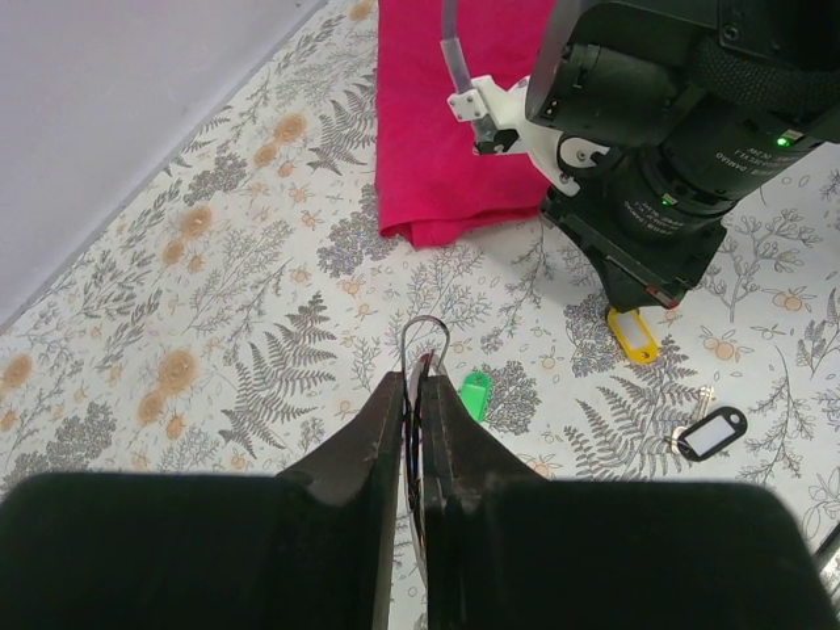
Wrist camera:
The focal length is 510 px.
> Please report the distance between the fingertips and the yellow key tag at 628,327. Give it in centimetres.
27.7 centimeters.
> Compute the lateral displacement of the green-tagged key from the center of the fingertips. Give it in centimetres.
Right: 4.4 centimeters.
> Left or right: where is the red cloth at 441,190 relative to the jaws?
Right.
> which way to nudge the arm for the black key tag at 722,427, left or right
Right.
> How far ahead, along the approach direction, is the black key tag at 722,427 from the gripper fingers, in centimetres?
8.0 centimeters.
> How far forward must the end effector still travel before its fingertips come level with the green-tagged key, in centimetres?
12.9 centimeters.
> By how much should the gripper move forward to bring its tips level with the red cloth, in centimetres?
29.2 centimeters.
